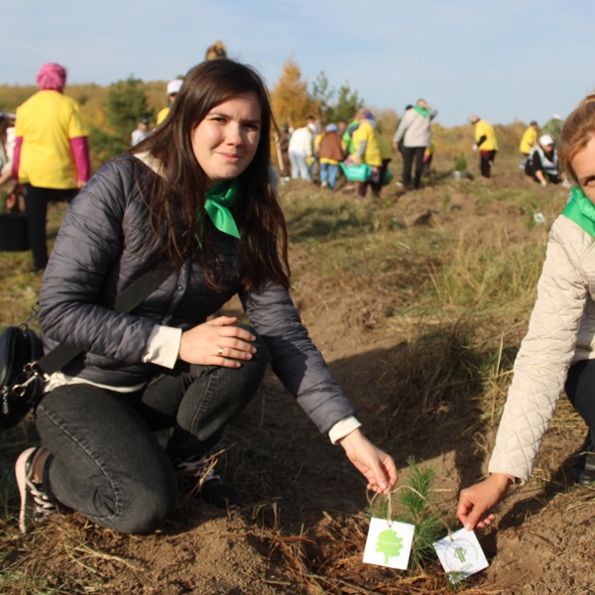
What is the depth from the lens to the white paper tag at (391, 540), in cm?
197.8
